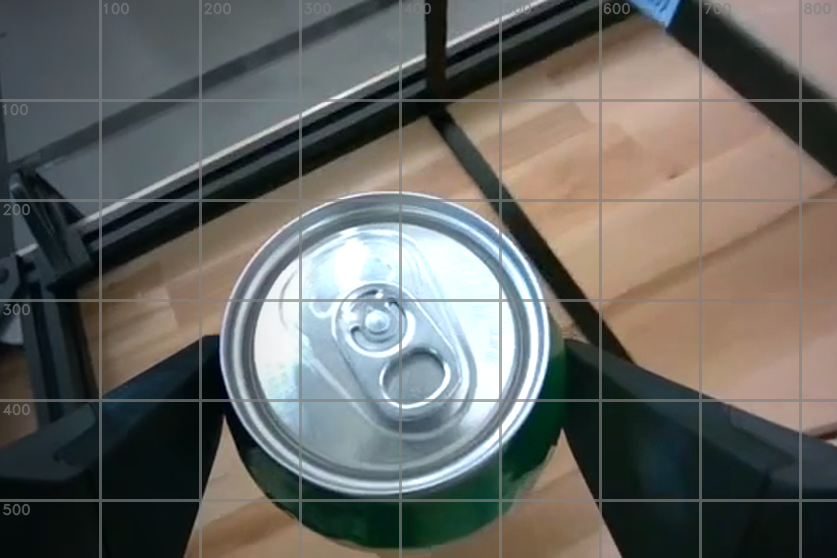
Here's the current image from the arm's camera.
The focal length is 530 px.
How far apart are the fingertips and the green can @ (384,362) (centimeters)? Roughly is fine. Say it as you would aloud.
Two centimetres
